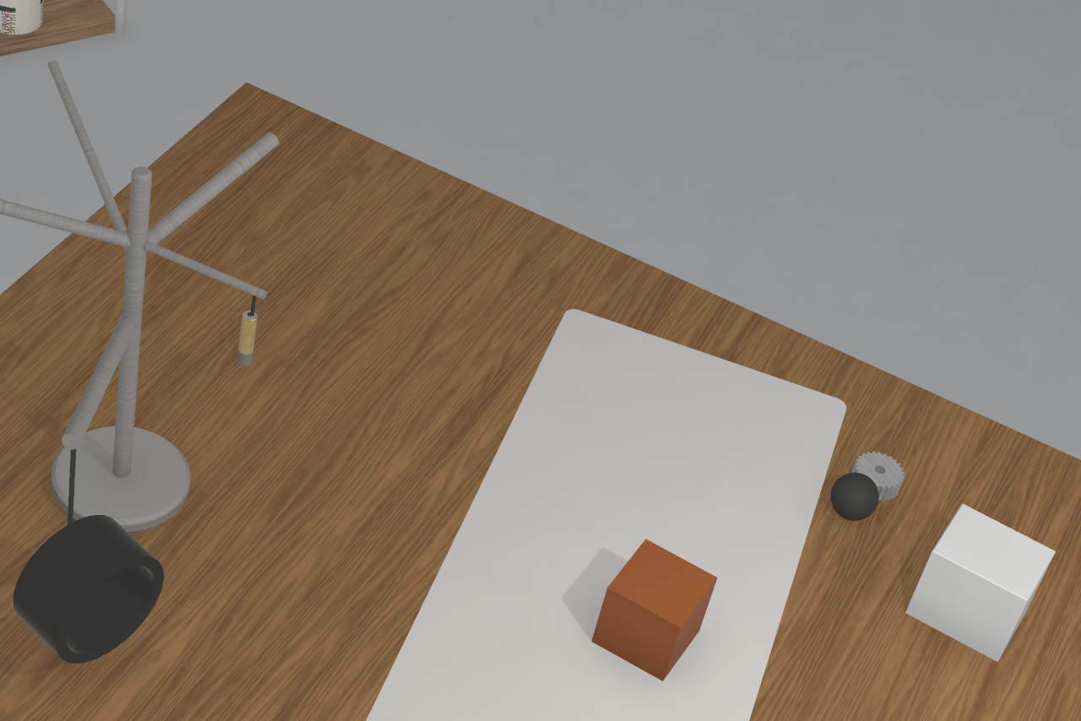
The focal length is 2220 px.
The ball @ (855, 496) sits 1.8 meters from the camera.
The camera's distance to the battery @ (247, 338) comes out to 1.6 meters.
The cube @ (654, 609) is at a depth of 1.6 meters.
The z-distance from the camera to point (649, 198) is 3.4 meters.
From the look of it, the box @ (980, 582) is 1.7 meters from the camera.
From the look of it, point (59, 568) is 1.5 meters from the camera.
The estimated depth of point (1058, 442) from the camera is 3.2 meters.
